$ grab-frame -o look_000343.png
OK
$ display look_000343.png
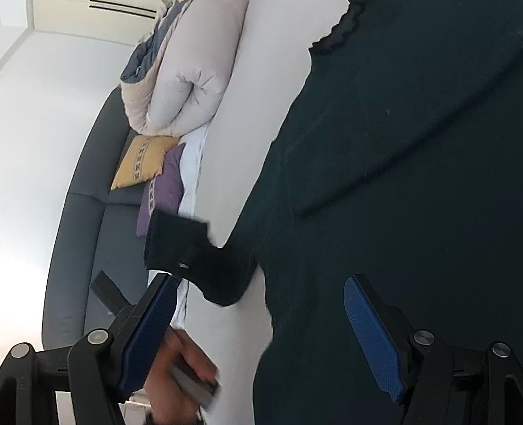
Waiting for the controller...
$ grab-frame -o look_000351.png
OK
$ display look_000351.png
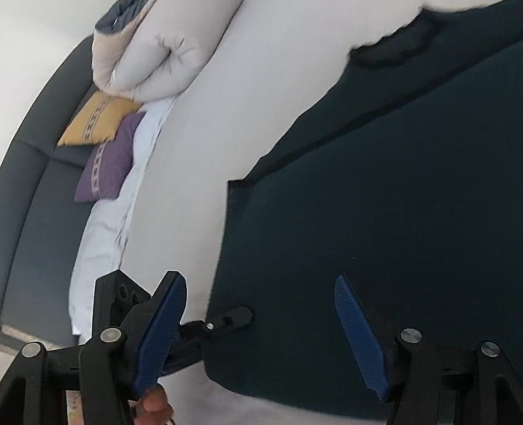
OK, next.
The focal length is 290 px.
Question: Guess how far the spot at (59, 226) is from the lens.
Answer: 133.8 centimetres

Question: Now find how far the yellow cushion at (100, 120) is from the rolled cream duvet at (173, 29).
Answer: 66.4 centimetres

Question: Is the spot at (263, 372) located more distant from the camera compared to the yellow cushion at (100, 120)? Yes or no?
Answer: no

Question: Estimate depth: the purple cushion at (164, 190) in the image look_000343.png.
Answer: 166.2 centimetres

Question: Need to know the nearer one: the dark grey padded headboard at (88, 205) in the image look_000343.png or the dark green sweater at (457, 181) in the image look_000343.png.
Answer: the dark green sweater

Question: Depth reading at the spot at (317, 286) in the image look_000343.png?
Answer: 37.0 centimetres

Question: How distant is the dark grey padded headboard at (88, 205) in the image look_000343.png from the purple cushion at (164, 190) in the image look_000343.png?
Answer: 74.4 centimetres

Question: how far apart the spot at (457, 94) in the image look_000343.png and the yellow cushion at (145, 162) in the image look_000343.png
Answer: 190.9 centimetres

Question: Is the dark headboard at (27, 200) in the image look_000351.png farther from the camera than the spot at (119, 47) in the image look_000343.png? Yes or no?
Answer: no

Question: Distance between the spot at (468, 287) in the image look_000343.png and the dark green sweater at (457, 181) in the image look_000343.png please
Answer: 8.5 centimetres

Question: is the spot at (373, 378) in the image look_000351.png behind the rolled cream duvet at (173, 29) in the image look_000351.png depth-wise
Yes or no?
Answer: no

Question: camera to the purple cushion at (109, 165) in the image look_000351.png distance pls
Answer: 119.0 centimetres

